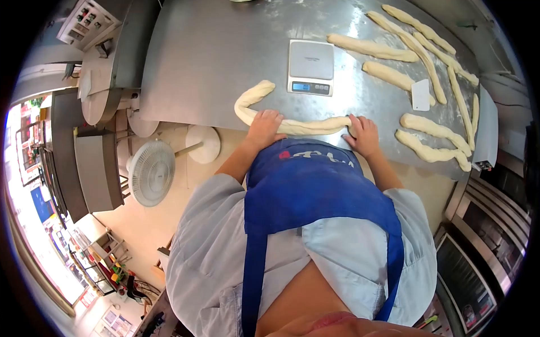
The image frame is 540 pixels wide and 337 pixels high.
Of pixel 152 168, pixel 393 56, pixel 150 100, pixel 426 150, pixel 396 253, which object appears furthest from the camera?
pixel 152 168

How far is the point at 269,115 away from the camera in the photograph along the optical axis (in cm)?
52.1

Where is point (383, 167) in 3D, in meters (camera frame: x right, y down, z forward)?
(0.346, -0.001, 0.453)

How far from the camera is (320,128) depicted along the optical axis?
53.3cm

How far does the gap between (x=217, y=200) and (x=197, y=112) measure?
0.437m

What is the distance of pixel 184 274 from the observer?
173 millimetres

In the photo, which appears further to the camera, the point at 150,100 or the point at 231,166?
the point at 150,100

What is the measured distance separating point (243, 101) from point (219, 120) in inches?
4.74

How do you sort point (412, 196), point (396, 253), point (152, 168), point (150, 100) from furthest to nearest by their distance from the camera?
1. point (152, 168)
2. point (150, 100)
3. point (412, 196)
4. point (396, 253)

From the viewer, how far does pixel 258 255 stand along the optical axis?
176mm

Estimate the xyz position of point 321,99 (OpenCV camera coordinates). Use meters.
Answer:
(0.169, -0.227, 0.528)

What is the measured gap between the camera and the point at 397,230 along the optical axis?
0.574 feet

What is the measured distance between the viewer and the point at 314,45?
17.61 inches

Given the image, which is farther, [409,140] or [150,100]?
[150,100]

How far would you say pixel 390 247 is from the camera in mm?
162

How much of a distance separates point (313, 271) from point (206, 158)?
142.1 centimetres

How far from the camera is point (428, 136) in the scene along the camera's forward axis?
494 mm

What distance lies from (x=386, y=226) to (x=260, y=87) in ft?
1.669

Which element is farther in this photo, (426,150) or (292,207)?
(426,150)

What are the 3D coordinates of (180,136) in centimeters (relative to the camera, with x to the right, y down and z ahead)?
(-80.1, -27.9, 139.1)

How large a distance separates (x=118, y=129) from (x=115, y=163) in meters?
0.898

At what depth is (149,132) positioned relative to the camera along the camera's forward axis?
923mm

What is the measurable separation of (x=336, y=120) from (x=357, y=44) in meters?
0.304
